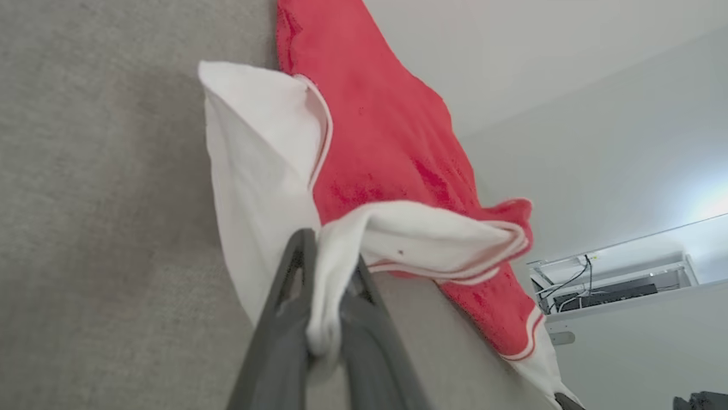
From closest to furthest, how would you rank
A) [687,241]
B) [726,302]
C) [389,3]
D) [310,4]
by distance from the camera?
[310,4], [389,3], [726,302], [687,241]

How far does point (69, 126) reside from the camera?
13.1 centimetres

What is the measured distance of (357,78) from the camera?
29.8cm

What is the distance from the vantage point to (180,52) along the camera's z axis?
0.180 meters

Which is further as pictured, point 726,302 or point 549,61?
point 726,302

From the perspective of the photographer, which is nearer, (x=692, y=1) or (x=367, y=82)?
(x=367, y=82)

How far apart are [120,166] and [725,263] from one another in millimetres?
1819

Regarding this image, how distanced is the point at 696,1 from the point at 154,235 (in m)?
0.783

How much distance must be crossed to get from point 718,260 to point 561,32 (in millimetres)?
1258

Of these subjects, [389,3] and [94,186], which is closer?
[94,186]

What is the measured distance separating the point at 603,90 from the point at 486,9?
314 millimetres

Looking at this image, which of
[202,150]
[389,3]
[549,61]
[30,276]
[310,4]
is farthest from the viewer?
[549,61]

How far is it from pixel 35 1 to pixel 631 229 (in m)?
1.250

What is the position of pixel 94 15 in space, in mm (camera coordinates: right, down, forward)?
(-105, -74, 151)

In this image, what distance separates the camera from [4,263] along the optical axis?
0.355 ft

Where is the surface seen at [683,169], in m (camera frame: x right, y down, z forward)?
(0.654, -0.073, 0.916)

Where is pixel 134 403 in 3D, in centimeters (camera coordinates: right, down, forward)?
(-7.2, 6.2, 12.9)

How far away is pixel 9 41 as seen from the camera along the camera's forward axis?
0.123m

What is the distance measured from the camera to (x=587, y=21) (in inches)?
24.80

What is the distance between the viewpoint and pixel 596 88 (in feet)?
2.493

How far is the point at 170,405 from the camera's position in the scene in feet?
0.453

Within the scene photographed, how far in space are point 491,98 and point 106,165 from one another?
72.0 centimetres

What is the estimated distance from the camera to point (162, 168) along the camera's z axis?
0.510 ft
